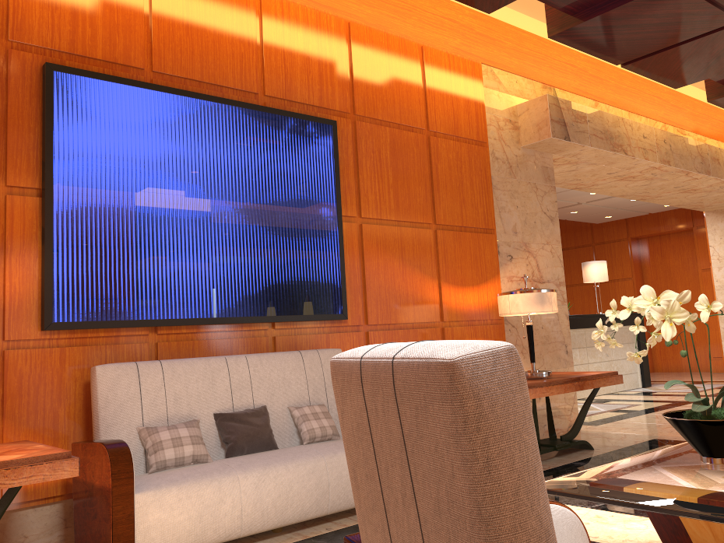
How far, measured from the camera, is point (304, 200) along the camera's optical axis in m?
4.75

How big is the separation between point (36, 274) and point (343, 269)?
2008 millimetres

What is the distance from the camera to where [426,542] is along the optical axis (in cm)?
109

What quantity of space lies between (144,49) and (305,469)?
8.71 feet

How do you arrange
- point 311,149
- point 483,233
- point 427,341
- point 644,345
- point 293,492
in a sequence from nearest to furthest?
point 427,341 < point 293,492 < point 311,149 < point 483,233 < point 644,345

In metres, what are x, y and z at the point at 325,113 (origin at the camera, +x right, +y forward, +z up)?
(-0.27, 5.06, 1.17)

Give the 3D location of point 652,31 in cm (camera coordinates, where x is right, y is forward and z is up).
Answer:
(233, 540, 192)

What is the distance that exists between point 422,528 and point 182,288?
3244 millimetres

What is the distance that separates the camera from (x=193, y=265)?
417 cm

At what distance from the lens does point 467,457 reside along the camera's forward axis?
93cm

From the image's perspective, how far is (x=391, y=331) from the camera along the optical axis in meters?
5.20

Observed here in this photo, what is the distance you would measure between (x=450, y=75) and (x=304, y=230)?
2255mm

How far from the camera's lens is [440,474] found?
1002 millimetres

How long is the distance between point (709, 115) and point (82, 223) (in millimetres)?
8835

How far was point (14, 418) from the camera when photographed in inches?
139

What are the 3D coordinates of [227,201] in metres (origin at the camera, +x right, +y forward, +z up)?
(-0.85, 4.37, 0.45)

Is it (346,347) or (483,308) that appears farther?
(483,308)

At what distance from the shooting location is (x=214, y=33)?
4506 mm

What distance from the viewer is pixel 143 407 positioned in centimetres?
364

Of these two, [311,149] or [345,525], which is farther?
[311,149]

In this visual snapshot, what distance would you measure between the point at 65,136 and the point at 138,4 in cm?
102

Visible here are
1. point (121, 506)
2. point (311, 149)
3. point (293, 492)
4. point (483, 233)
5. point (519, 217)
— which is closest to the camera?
point (121, 506)
